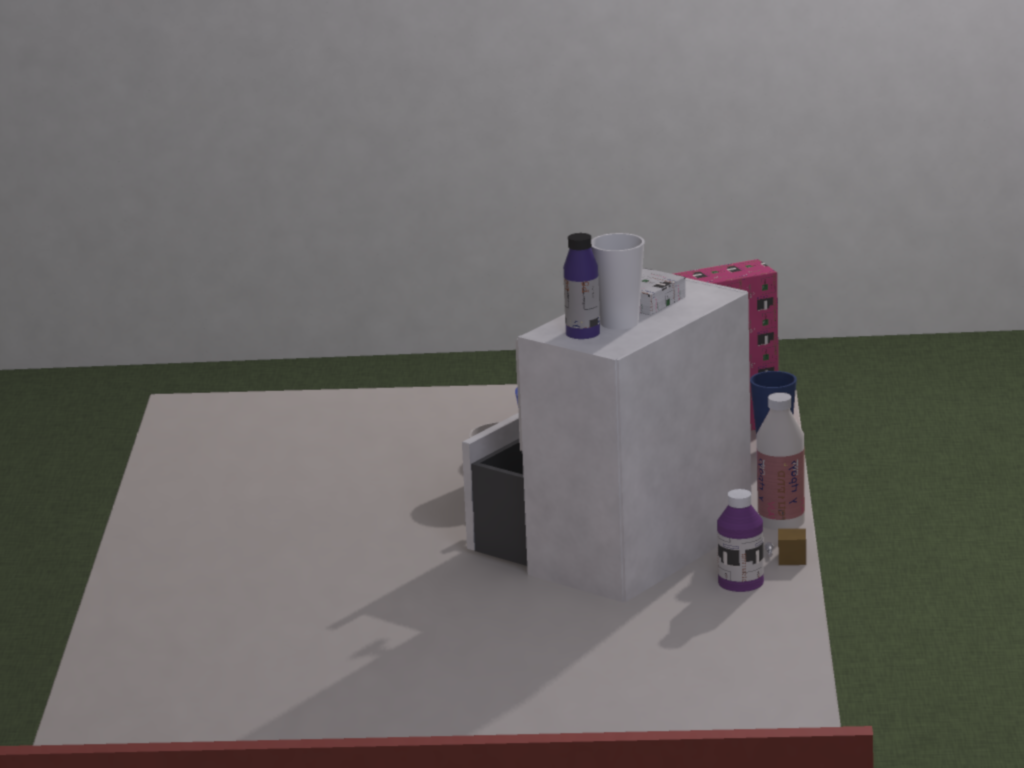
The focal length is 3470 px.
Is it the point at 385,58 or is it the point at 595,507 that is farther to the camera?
the point at 385,58

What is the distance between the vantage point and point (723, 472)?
4.557 meters

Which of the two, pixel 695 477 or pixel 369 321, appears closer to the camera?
pixel 695 477

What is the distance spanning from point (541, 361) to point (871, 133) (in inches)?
122.88

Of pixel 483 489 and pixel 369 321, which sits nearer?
pixel 483 489

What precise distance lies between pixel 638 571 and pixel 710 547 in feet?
0.534

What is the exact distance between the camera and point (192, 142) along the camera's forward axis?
24.216 feet

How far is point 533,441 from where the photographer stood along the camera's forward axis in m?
4.441

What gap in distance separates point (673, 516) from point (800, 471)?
0.722ft

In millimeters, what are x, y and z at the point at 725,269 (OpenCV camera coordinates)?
(302, -162, 4897)

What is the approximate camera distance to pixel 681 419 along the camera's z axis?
445.2 cm

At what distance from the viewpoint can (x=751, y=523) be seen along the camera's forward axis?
442.0cm

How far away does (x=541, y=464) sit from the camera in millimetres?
4445

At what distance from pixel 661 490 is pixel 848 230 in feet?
10.157

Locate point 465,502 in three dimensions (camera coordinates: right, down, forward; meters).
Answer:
(-0.061, 0.156, 4.564)

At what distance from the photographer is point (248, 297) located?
7510 millimetres

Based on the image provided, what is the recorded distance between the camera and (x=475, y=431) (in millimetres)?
4789
